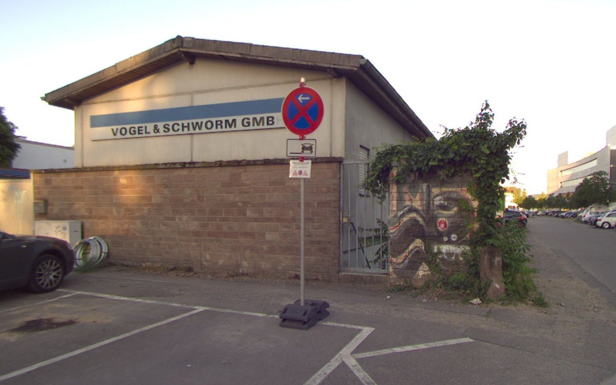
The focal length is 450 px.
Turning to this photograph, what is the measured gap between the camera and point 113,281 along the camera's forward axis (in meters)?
8.37

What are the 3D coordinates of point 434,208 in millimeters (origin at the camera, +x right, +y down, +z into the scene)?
(2129, 259, 7506)

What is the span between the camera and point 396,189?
779cm

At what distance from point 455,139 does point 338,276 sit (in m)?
3.10

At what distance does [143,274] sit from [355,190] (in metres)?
4.57

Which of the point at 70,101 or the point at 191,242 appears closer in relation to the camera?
the point at 191,242

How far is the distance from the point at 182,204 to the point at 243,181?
5.17 ft

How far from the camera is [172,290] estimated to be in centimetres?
757

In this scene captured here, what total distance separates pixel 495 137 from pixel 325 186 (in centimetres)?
303

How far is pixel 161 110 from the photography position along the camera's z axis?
1031cm

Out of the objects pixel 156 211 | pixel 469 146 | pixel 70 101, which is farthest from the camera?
pixel 70 101

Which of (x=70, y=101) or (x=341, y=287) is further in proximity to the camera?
(x=70, y=101)

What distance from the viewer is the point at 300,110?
18.5 feet

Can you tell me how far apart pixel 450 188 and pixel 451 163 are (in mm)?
422

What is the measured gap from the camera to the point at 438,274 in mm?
7439

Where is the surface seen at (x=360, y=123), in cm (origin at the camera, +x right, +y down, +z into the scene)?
(111, -138, 948)

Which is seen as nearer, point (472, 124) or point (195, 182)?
point (472, 124)

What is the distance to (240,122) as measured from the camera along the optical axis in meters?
9.49

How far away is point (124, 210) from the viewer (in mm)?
10290

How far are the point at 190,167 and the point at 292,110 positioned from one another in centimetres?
452

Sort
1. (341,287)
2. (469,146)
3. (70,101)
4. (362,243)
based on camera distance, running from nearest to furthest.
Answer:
(469,146) → (341,287) → (362,243) → (70,101)

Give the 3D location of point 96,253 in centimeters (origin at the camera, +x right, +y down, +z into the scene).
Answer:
(-479, 134, 1029)

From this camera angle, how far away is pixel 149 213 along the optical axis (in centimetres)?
995
